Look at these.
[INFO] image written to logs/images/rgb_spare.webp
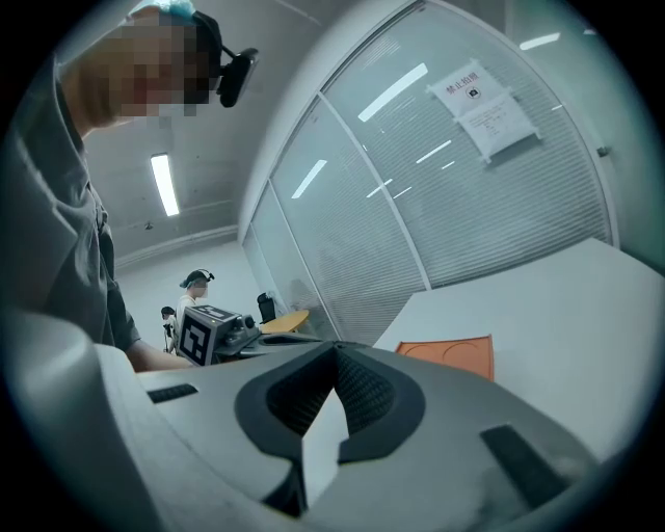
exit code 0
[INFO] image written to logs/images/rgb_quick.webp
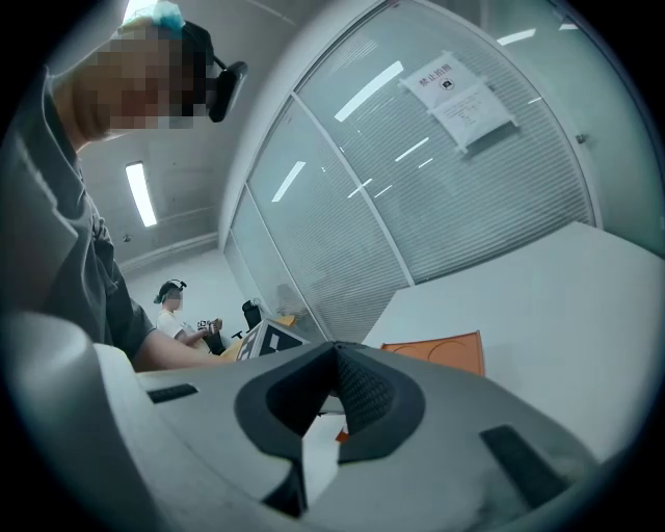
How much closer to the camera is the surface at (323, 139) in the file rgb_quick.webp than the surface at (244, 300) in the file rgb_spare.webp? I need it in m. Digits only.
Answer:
2.26
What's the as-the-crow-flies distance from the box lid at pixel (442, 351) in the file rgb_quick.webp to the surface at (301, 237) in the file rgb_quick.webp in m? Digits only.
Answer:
1.24
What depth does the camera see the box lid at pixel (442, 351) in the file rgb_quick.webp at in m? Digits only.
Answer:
0.26
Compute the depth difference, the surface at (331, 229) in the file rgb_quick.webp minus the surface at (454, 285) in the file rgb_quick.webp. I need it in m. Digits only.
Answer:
0.53
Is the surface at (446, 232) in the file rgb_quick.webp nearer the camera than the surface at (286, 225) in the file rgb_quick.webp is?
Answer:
yep
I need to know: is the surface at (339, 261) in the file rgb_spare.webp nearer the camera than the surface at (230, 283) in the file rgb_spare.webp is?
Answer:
yep
